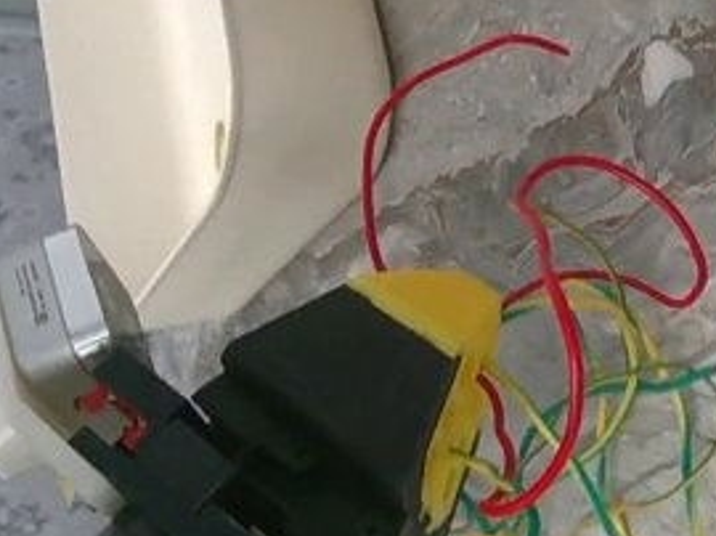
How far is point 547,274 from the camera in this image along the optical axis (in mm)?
340

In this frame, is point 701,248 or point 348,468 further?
point 701,248

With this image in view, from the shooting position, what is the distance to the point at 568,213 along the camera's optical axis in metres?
0.343

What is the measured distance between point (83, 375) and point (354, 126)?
0.652 feet

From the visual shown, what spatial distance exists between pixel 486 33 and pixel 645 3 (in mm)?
85

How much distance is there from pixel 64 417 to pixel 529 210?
0.169 meters

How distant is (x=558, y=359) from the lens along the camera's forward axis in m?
0.351

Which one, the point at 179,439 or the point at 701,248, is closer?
the point at 179,439

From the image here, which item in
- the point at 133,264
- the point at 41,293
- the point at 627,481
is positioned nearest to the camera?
the point at 41,293

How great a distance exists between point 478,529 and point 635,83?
0.161m

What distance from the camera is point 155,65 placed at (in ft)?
2.187

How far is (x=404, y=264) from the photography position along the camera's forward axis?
1.451 feet

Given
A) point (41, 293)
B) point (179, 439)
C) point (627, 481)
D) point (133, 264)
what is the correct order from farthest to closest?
point (133, 264)
point (627, 481)
point (41, 293)
point (179, 439)

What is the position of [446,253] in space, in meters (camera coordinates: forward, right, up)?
(0.412, 0.036, 0.006)

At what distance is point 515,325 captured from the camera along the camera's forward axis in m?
0.373

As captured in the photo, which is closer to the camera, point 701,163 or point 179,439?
point 179,439

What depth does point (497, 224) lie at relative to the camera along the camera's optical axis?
38.0 centimetres

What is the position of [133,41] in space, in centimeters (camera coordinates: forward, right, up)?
(66.7, -13.4, 13.9)

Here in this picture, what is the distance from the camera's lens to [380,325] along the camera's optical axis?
0.823 ft

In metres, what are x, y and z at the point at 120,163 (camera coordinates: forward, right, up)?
(0.634, -0.134, 0.061)

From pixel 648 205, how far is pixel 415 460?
124mm

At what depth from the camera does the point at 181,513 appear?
214 mm

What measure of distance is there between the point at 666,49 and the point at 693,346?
8.9 centimetres
